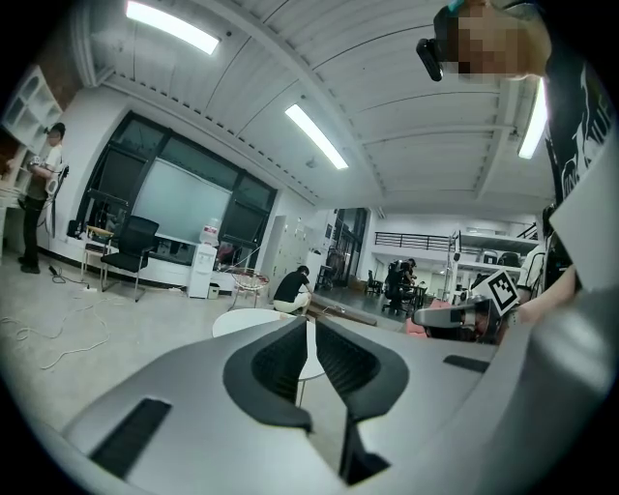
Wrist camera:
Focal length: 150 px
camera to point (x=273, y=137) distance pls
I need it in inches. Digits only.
83.8

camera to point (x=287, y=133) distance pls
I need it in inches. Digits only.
78.9

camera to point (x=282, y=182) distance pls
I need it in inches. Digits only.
125.0

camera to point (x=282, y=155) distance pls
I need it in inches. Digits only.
101.1

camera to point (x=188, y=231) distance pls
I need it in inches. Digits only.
85.8

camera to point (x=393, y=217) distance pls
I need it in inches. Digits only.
238.2

